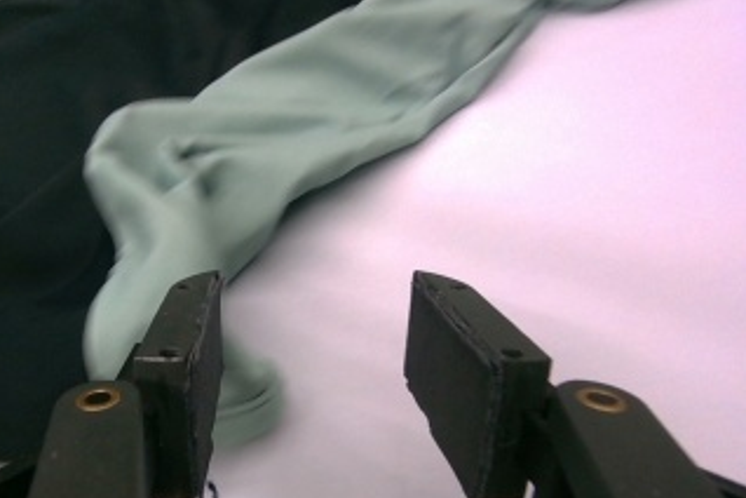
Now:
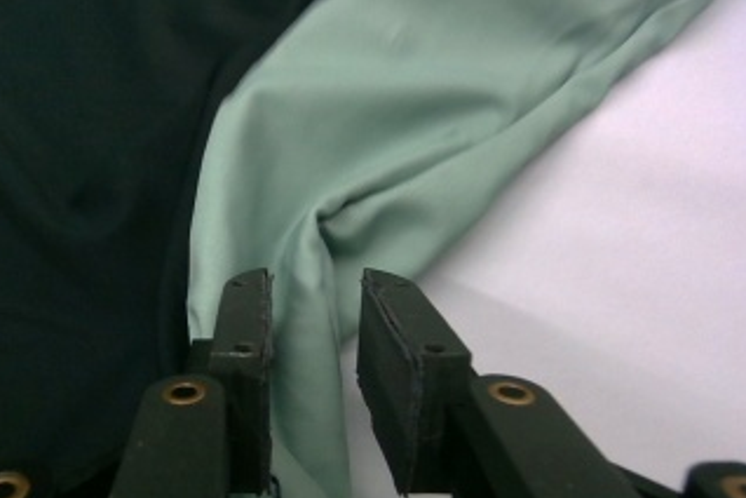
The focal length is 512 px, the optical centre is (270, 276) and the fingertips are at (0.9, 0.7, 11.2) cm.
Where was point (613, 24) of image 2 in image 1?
[422, 86]
